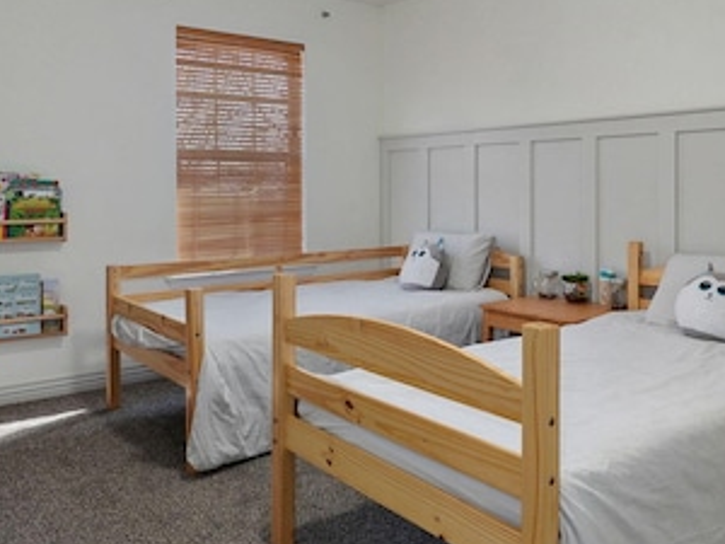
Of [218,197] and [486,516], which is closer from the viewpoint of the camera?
[486,516]

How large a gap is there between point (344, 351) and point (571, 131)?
2.22m

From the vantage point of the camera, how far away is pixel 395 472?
1768 mm

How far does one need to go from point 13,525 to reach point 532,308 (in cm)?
231

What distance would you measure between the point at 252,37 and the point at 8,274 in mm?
1937

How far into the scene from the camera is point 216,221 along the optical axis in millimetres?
4219

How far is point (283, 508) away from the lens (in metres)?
2.19

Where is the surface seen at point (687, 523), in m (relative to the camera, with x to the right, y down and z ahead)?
(0.78, 0.59, 1.65)

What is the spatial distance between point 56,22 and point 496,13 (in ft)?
8.07

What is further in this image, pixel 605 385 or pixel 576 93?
pixel 576 93

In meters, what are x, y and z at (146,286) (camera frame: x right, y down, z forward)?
(-1.21, 0.06, 3.97)

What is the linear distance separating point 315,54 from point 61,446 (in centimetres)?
275

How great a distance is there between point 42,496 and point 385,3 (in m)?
3.63

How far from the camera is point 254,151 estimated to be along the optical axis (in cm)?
432

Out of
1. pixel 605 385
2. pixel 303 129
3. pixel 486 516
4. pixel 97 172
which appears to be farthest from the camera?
pixel 303 129

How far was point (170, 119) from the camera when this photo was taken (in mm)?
3961

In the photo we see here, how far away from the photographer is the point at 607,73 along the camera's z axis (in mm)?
3343

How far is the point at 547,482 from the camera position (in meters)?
1.37

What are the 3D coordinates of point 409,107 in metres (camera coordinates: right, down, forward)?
(0.34, -1.15, 4.60)

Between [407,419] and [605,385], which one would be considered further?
[605,385]

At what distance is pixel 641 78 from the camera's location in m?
3.19

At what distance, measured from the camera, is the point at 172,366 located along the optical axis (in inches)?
117

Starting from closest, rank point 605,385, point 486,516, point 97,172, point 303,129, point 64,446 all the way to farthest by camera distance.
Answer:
point 486,516, point 605,385, point 64,446, point 97,172, point 303,129
